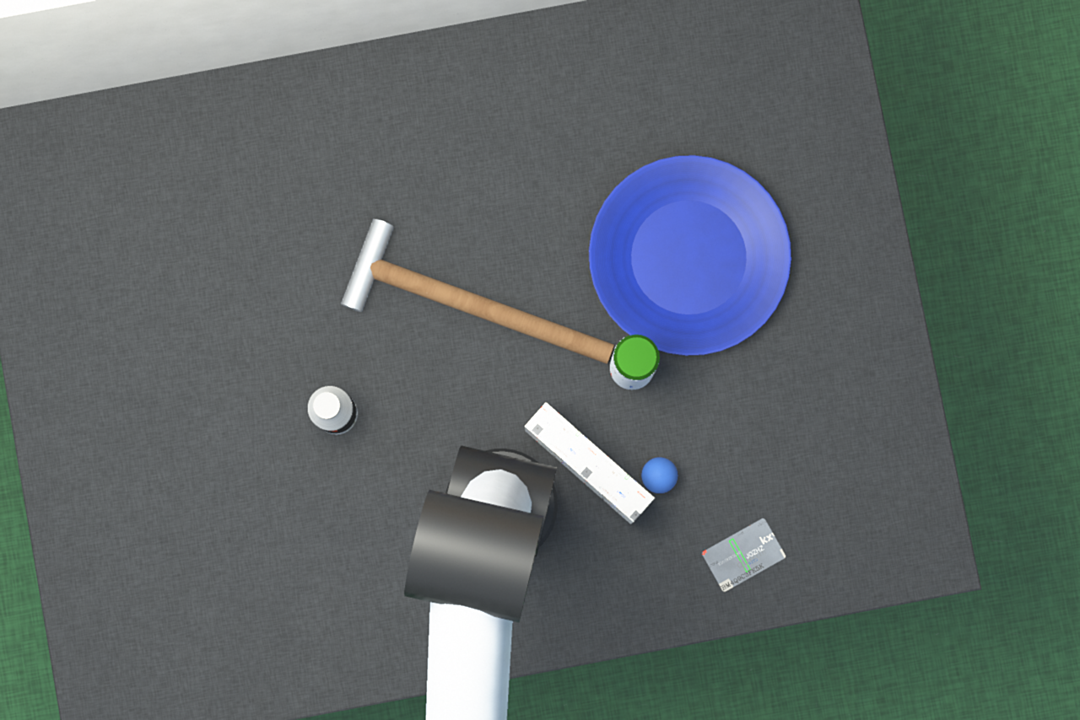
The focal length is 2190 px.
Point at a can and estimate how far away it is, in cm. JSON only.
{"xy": [634, 362], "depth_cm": 250.4}
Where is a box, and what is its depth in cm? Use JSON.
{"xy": [588, 463], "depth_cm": 254.1}
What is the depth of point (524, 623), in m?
2.608
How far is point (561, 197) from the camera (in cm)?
265.9
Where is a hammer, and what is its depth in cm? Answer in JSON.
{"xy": [457, 298], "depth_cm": 262.1}
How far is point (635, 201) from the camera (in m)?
2.645
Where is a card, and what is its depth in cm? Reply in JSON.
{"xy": [743, 555], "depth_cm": 261.5}
